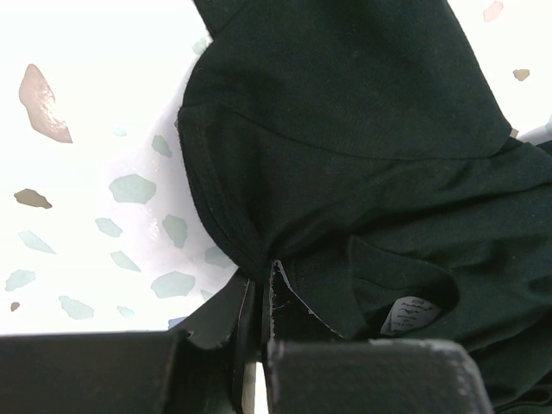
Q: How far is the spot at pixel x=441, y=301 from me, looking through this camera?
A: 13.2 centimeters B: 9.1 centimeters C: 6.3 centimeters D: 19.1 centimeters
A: D
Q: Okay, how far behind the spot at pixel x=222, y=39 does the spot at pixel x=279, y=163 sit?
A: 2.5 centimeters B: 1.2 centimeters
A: A
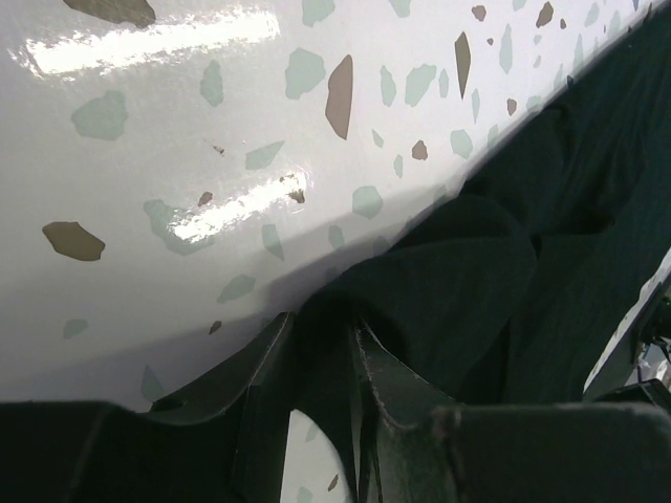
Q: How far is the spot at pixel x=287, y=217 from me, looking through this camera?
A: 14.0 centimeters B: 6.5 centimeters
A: A
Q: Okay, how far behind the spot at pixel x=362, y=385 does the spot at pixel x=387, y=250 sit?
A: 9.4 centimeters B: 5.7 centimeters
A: A
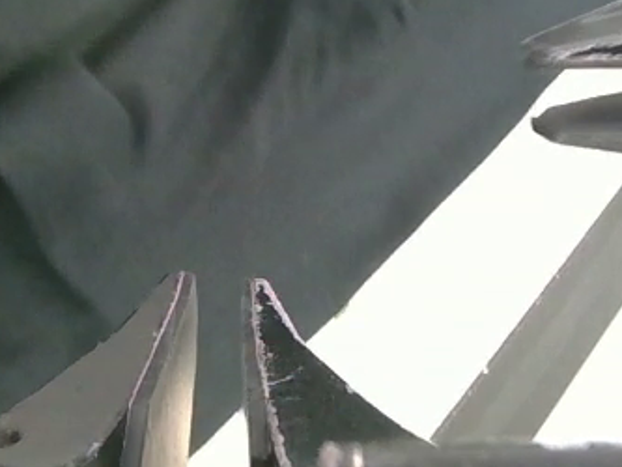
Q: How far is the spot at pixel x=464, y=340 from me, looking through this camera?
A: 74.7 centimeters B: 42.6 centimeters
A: B
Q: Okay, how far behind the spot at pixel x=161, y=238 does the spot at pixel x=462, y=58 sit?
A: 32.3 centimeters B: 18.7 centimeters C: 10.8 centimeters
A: C
